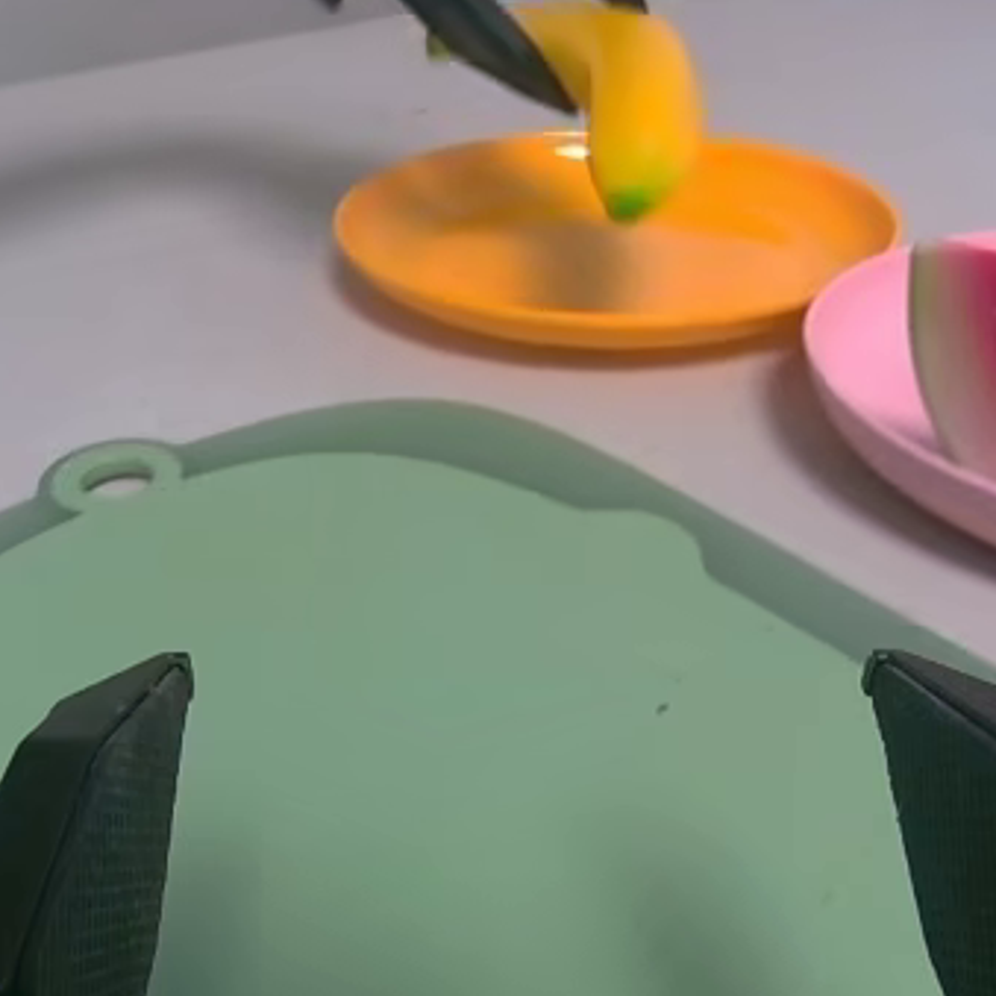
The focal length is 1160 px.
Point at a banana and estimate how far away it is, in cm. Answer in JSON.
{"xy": [621, 66], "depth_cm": 36.7}
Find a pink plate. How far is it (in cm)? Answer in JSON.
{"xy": [856, 318], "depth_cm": 35.2}
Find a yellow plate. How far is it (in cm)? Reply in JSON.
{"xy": [486, 236], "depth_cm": 45.6}
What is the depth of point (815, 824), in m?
0.22
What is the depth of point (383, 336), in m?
0.40
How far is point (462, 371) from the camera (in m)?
0.37
